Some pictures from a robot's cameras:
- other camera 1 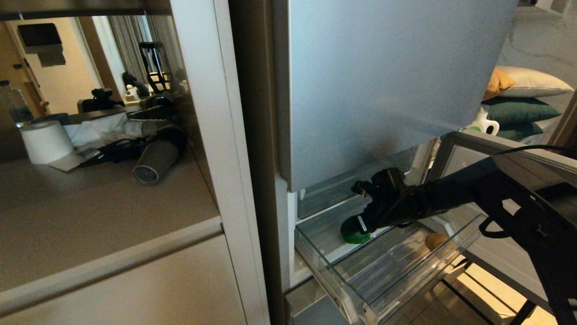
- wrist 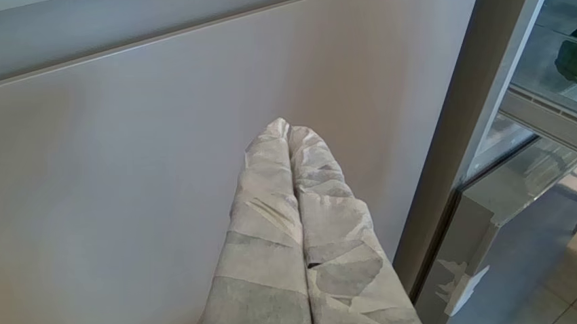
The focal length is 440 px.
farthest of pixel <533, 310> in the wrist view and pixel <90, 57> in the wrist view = pixel <533, 310> in the wrist view
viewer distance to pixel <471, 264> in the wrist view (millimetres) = 591
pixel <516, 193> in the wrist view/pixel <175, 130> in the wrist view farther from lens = pixel <516, 193> in the wrist view
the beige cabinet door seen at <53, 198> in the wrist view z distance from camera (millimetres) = 237
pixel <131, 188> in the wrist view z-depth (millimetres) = 270
